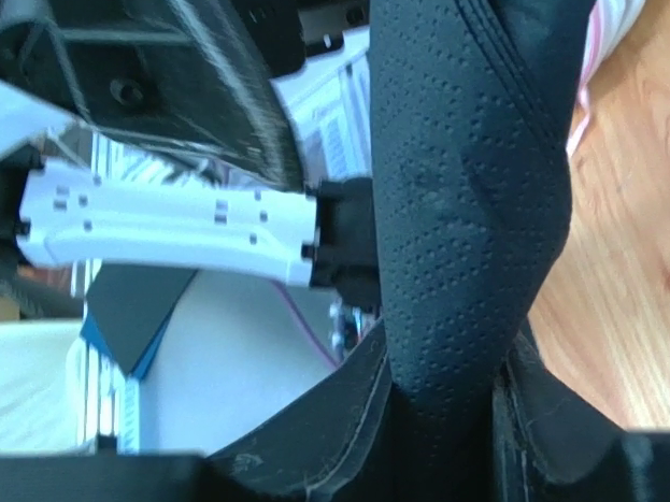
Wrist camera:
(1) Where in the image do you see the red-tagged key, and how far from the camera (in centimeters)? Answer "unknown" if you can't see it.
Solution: unknown
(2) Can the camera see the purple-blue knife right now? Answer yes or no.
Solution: no
